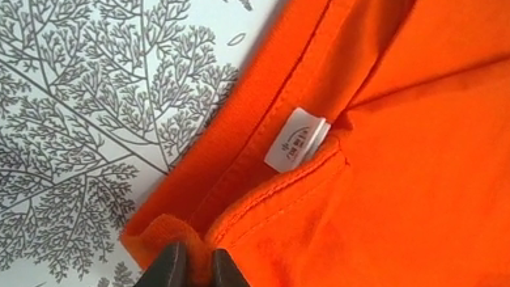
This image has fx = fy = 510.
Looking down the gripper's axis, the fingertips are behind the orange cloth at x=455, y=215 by 0.08m.
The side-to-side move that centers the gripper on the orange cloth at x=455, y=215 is 0.13m right.
